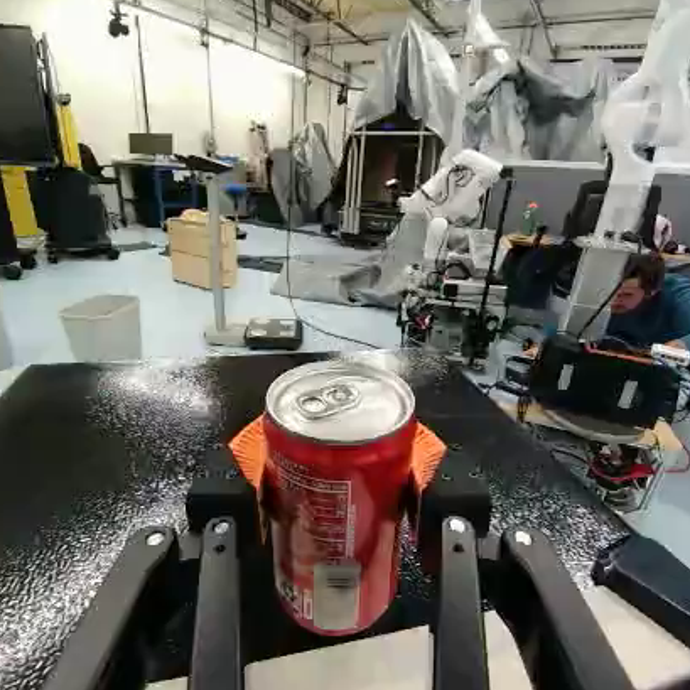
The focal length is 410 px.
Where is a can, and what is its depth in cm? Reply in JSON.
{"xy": [355, 515], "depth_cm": 15.0}
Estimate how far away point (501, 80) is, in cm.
300.1
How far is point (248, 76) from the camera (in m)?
7.206
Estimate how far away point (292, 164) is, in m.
7.260
